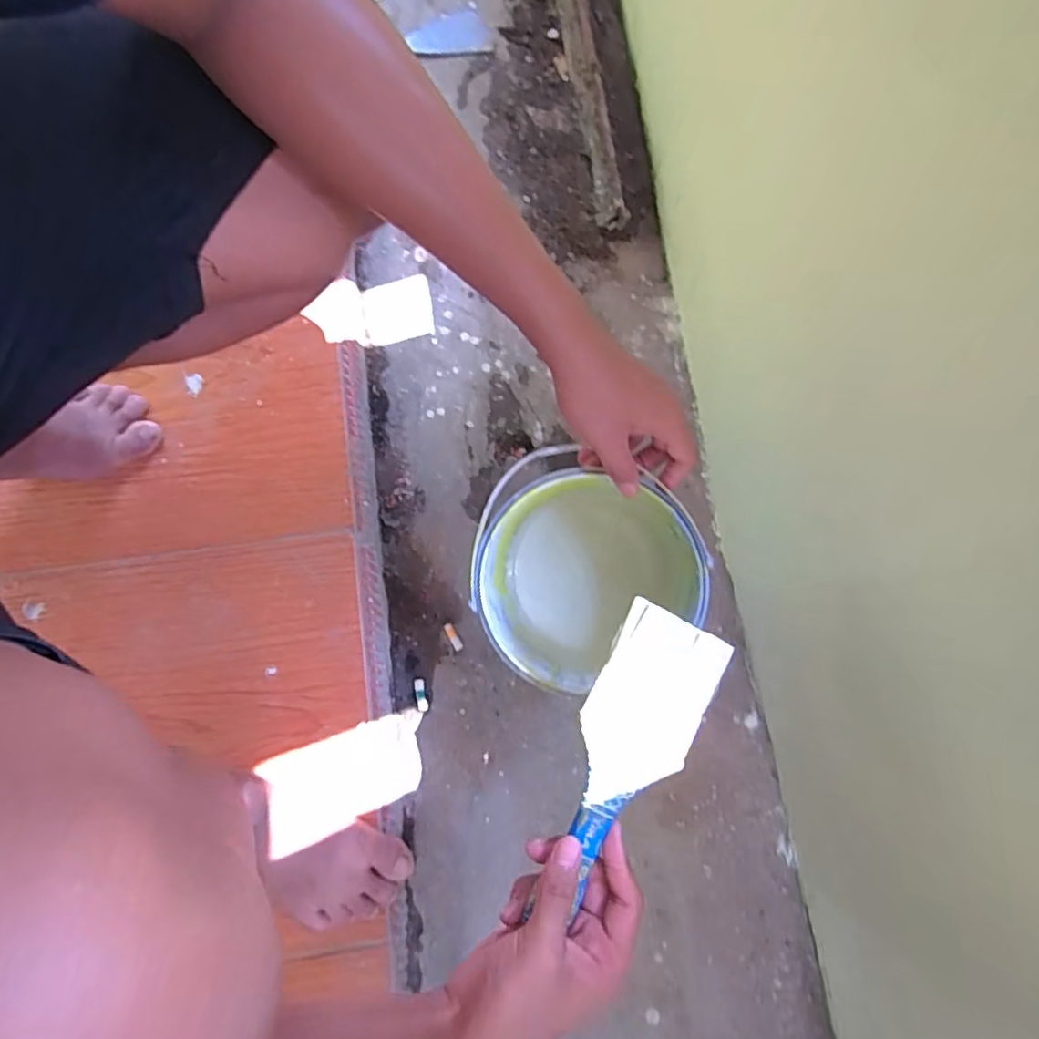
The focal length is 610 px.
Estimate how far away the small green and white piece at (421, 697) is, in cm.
64.3
